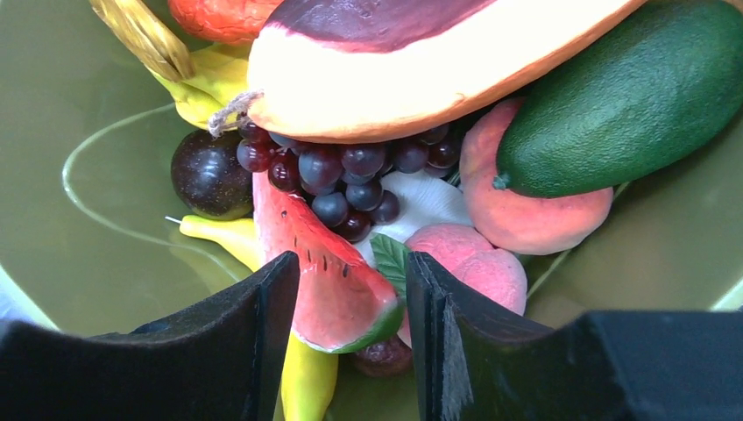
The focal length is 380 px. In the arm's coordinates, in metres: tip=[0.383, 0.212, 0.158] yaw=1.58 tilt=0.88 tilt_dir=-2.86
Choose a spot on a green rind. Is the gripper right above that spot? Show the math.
Green rind: at (630, 105)
Where the gripper would land: (357, 255)
Error right in the picture ≈ 0.096 m
Error up in the picture ≈ 0.053 m
Picture right, in the arm's axes = (cos(yaw), sin(yaw)) = (cos(1.58), sin(1.58)) = (-0.009, 1.000)
Picture up, in the arm's axes = (-sin(yaw), cos(yaw)) = (-1.000, -0.009)
Move = error right × picture right + error up × picture up = 0.096 × (-0.009, 1.000) + 0.053 × (-1.000, -0.009) = (-0.054, 0.096) m
Target = tip + move = (0.383, 0.212) + (-0.054, 0.096) = (0.329, 0.308) m
Distance to move = √((-0.054)² + 0.096²) = 0.110 m
Lined up (within 0.02 m)? 0.110 ≥ 0.02, so no
